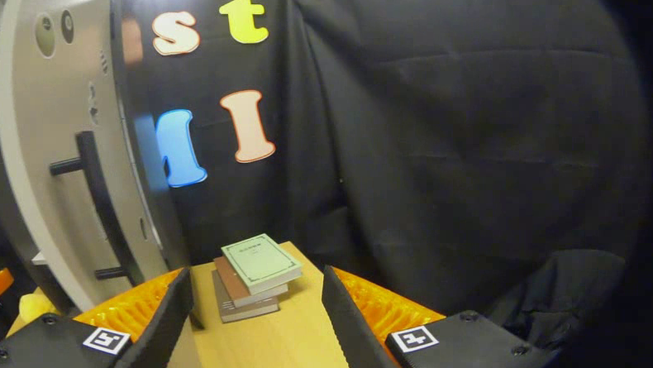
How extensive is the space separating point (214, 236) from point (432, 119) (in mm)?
918

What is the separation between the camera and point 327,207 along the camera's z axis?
115.1 centimetres

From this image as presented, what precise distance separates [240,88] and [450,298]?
1.230 m

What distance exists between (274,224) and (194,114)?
604 millimetres

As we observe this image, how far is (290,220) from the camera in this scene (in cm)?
114.7

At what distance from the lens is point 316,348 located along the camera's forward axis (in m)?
0.512

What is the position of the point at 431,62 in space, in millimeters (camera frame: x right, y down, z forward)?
(368, -422, 731)

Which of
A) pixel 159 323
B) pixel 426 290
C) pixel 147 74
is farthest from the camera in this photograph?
pixel 426 290

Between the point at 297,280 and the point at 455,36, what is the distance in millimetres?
998

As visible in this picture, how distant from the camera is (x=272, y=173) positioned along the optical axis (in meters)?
1.042

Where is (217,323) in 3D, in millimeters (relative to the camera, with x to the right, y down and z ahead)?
(-262, 443, 585)

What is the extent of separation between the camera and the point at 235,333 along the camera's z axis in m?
0.556

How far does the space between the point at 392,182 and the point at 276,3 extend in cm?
101.2

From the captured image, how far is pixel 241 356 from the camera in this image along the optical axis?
484mm

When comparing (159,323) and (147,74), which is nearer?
(159,323)

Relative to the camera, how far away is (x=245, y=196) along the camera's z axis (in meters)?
0.990

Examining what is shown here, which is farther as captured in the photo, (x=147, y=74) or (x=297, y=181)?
(x=297, y=181)

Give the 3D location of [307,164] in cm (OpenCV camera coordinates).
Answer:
(-7.9, -9.3, 108.8)

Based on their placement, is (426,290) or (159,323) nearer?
(159,323)

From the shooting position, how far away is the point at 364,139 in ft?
3.151

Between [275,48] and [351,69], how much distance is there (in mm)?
352

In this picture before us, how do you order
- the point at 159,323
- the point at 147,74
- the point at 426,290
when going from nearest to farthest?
the point at 159,323 < the point at 147,74 < the point at 426,290

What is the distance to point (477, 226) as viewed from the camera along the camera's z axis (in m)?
0.775
